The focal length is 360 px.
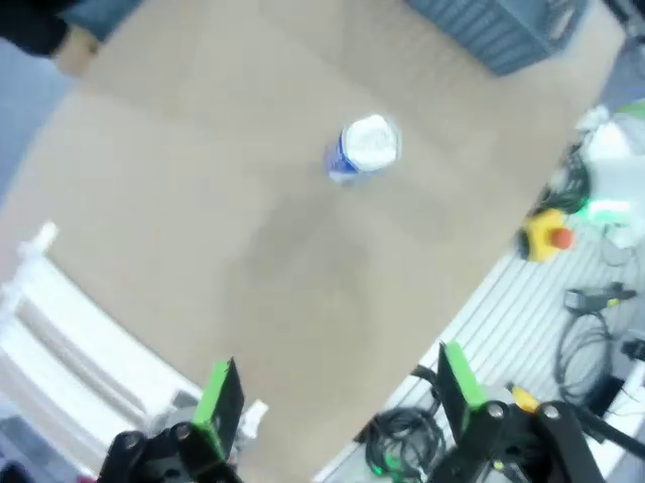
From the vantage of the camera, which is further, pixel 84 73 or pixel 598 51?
pixel 598 51

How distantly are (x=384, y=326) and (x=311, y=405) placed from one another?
0.457 feet

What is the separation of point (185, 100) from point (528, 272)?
640 mm

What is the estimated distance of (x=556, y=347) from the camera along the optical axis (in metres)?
0.659

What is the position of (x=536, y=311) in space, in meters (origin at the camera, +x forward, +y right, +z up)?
(0.640, 0.411, -0.101)

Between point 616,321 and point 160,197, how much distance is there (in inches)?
37.46

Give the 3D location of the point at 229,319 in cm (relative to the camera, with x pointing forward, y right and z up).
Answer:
(42.0, -12.0, -7.1)

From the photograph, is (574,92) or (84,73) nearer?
(84,73)

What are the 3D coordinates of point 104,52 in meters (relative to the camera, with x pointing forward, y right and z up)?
(0.355, -0.294, 0.271)

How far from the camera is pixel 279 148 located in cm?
40.5

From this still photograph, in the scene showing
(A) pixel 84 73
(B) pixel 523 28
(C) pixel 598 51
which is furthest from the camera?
(C) pixel 598 51

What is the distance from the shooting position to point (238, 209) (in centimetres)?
40.8

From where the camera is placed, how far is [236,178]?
1.322 feet

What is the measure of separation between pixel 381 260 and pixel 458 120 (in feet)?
0.687

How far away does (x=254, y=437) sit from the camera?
0.431 metres

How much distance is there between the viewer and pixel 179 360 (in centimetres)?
41.6

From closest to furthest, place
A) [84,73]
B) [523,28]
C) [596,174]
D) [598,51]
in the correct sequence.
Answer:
[523,28]
[84,73]
[598,51]
[596,174]

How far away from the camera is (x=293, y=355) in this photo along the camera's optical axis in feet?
1.434

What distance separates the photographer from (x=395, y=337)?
45.4 cm

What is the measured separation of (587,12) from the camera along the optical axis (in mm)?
435

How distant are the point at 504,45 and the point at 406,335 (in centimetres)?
39.0

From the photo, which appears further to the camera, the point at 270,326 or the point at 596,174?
the point at 596,174

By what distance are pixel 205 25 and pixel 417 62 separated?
10.81 inches
